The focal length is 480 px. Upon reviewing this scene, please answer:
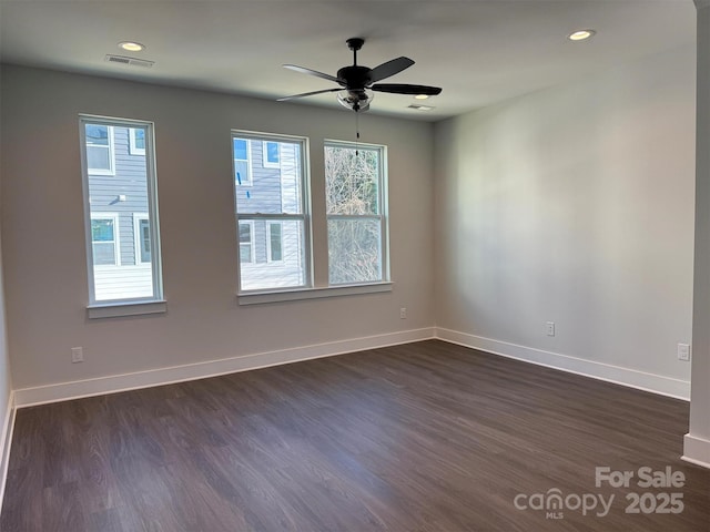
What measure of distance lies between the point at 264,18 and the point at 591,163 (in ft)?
9.65

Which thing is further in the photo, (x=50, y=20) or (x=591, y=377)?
(x=591, y=377)

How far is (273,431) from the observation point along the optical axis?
316cm

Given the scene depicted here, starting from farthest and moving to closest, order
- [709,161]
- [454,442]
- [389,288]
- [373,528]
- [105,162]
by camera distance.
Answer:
[389,288]
[105,162]
[454,442]
[709,161]
[373,528]

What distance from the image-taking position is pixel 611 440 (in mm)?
2914

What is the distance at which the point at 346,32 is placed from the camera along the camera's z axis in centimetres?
312

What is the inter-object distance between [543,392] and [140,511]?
296 cm

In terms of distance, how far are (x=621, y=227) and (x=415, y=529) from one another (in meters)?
3.06

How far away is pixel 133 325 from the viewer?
13.6 ft

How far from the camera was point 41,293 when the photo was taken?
12.4 ft

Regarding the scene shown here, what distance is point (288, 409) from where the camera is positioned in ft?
11.7

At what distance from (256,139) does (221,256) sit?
1227 millimetres

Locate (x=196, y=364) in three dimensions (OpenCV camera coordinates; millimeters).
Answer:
(-1454, 903, 4430)

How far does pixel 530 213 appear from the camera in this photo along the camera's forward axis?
186 inches

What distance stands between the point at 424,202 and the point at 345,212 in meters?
1.09

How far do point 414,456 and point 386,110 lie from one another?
3.67 meters

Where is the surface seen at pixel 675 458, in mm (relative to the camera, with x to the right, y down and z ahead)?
(1755, 1055, 2641)

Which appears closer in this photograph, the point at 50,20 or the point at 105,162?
the point at 50,20

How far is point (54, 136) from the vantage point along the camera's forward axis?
378 cm

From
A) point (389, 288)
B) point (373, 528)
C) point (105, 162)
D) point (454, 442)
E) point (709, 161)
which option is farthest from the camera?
point (389, 288)

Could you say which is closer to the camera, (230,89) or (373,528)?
(373,528)

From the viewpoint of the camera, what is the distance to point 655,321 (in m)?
3.77

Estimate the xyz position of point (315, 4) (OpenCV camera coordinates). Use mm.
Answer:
(-224, -1483, 2734)
